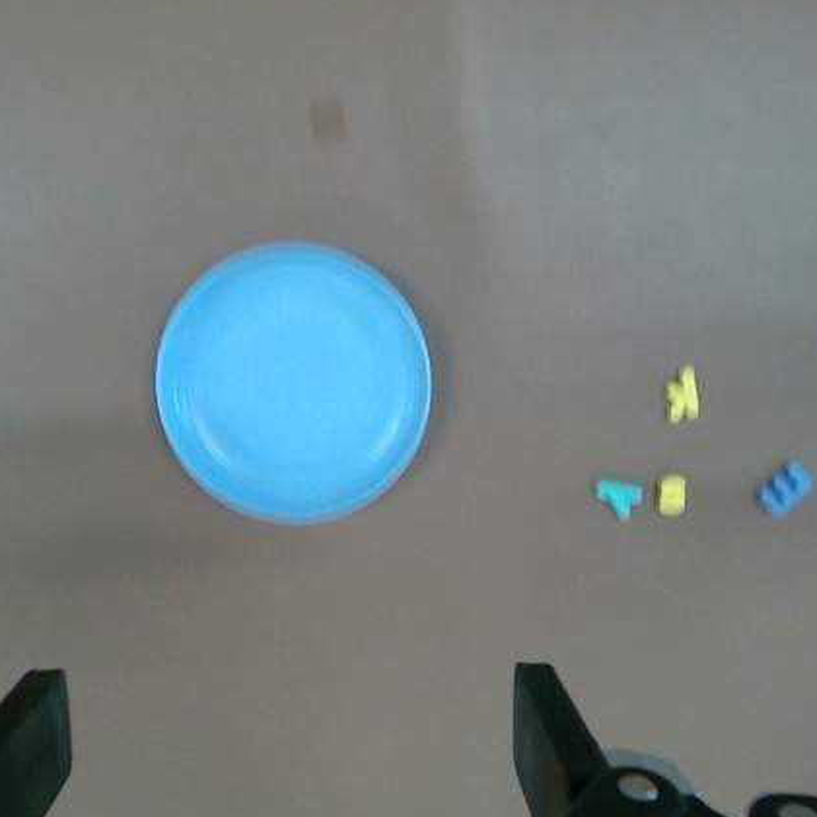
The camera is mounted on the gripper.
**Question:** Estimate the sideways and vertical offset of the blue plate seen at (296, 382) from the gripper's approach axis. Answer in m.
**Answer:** left by 0.024 m, up by 0.037 m

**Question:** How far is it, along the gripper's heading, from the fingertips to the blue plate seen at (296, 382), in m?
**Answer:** 0.398 m

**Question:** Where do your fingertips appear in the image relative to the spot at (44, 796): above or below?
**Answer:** above

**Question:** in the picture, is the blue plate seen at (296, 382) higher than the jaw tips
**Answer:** yes

